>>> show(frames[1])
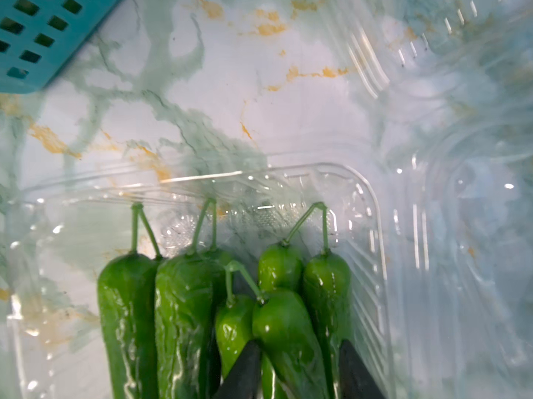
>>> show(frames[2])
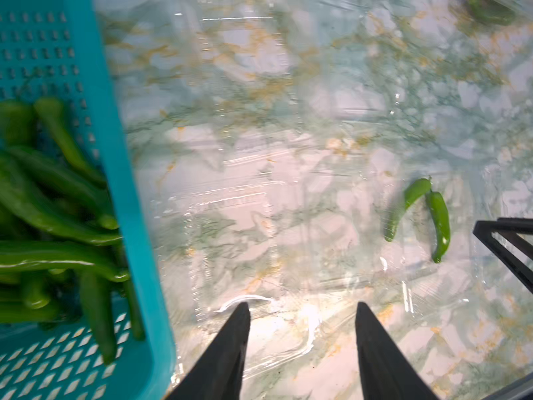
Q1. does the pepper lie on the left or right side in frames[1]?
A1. left

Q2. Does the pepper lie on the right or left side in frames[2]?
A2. left

